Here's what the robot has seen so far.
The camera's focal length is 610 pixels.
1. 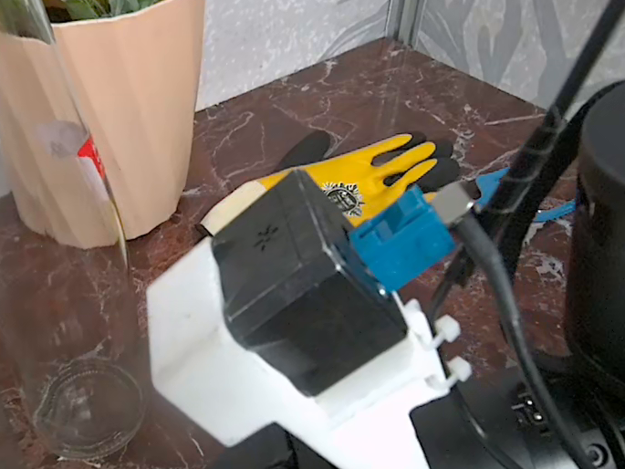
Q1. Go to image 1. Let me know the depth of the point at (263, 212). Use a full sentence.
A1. The distance between the lens and the point at (263, 212) is 127 mm.

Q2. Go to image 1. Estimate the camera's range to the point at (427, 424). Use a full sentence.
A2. The point at (427, 424) appears at a camera distance of 178 mm.

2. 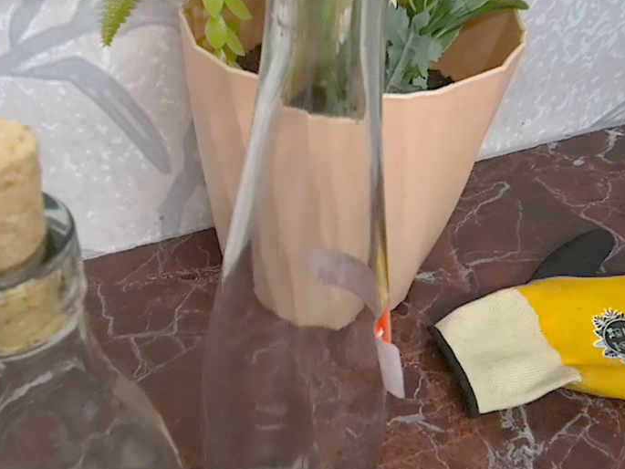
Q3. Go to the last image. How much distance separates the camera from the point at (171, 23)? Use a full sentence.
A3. Looking through the camera, the point at (171, 23) is about 440 mm away.

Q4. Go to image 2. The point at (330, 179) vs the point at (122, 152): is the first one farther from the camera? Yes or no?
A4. no

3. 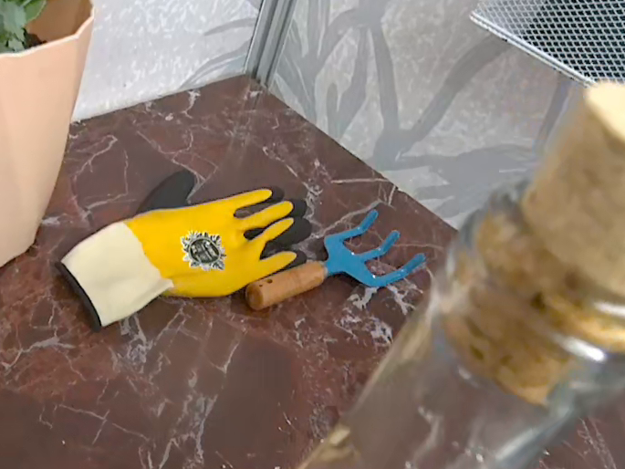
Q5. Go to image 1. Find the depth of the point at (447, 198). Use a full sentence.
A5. Looking through the camera, the point at (447, 198) is about 127 mm away.

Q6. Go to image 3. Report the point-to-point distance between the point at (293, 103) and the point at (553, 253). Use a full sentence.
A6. Taking depth into account, the point at (293, 103) and the point at (553, 253) are 839 mm apart.

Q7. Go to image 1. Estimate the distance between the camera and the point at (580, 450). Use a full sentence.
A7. The camera is separated from the point at (580, 450) by 168 mm.

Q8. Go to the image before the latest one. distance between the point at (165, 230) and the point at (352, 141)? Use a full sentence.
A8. From the point at (165, 230) to the point at (352, 141) it is 389 mm.

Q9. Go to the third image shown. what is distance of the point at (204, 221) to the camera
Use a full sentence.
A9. Seen from the camera, the point at (204, 221) lies at a depth of 546 mm.

